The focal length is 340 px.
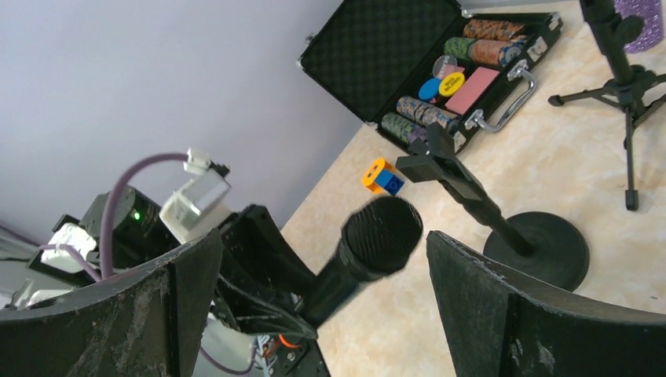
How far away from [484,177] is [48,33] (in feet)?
2.605

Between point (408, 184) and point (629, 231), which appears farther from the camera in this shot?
point (408, 184)

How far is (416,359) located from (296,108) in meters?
0.595

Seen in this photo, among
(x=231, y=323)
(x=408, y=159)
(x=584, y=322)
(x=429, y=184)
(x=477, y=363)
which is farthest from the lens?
(x=429, y=184)

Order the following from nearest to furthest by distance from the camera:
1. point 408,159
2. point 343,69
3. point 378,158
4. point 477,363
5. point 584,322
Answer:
point 584,322, point 477,363, point 408,159, point 378,158, point 343,69

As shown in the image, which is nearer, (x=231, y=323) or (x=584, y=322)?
(x=584, y=322)

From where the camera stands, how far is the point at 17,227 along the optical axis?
0.719 meters

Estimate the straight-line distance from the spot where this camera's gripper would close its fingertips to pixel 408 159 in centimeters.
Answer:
15.6

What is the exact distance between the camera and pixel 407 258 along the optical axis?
21.8cm

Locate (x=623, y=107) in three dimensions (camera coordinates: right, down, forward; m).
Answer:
(0.302, -0.086, 0.348)

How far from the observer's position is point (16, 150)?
66.4 cm

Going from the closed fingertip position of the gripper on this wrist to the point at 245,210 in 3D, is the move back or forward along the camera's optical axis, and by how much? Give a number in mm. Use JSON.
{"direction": "forward", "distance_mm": 182}

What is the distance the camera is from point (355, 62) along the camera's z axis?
70.4 cm

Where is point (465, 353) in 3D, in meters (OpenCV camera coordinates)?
(0.042, 0.052, 0.107)

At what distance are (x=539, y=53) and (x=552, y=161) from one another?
0.189 metres

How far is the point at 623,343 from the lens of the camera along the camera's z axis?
0.050 meters

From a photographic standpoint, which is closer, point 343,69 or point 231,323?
point 231,323

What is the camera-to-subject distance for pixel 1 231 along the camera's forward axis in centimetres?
70.7

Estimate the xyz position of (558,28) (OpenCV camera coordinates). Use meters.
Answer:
(0.342, -0.247, 0.511)

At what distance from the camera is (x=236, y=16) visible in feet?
2.282

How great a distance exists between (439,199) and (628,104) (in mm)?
259

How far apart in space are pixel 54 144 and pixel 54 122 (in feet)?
0.151

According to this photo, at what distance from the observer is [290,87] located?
791 millimetres

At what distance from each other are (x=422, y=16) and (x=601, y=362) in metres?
0.757

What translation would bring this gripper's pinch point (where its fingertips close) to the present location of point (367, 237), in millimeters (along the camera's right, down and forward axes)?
(26, 9, 67)

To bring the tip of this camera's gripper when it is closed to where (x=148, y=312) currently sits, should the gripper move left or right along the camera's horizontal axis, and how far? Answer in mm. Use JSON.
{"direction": "left", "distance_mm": 45}

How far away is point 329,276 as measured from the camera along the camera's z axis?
10.59 inches
